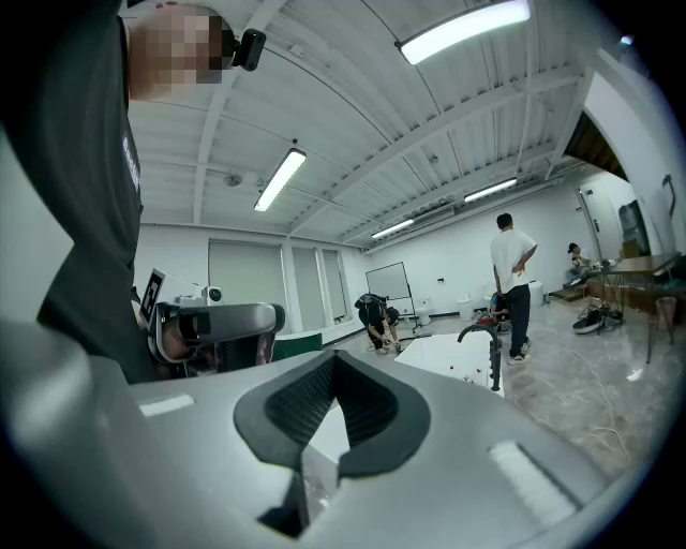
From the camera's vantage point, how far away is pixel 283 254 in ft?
12.282

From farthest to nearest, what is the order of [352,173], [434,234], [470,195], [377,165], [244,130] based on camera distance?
[434,234] → [470,195] → [352,173] → [377,165] → [244,130]

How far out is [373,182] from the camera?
2.632 meters

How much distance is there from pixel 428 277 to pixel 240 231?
512.3 cm

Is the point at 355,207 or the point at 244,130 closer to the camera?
the point at 244,130

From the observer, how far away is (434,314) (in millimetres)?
4367

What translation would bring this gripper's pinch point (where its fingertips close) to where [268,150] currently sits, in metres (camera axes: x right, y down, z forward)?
(-0.868, -1.511, 1.514)

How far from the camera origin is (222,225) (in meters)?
2.666

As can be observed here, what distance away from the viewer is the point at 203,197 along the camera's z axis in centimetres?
201.2

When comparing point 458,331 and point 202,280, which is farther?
point 458,331

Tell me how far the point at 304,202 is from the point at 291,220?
739mm

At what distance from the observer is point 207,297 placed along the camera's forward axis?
0.171 meters

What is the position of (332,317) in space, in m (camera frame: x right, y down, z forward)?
(-0.203, 1.331, 4.361)

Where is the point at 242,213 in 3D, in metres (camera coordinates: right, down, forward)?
(-1.890, -1.087, 2.778)

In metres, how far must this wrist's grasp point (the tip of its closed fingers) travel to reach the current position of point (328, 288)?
4.424

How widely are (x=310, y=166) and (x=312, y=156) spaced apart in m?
0.199

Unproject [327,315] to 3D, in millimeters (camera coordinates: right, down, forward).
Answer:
(-343, 1240, 4256)

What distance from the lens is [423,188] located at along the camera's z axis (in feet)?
9.595

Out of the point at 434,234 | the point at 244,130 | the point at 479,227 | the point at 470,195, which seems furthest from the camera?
the point at 434,234

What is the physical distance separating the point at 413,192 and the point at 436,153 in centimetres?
108.3

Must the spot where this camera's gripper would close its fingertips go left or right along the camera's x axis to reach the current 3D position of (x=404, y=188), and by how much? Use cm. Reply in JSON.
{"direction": "right", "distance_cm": 128.6}

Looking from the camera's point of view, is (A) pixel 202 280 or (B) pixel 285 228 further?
(B) pixel 285 228

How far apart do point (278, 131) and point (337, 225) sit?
2834 millimetres

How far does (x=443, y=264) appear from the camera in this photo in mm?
4236

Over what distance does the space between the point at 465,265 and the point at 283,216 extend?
4812mm

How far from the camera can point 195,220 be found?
86.62 inches

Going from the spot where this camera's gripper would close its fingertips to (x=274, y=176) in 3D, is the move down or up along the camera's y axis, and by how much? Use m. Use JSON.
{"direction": "up", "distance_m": 1.149}
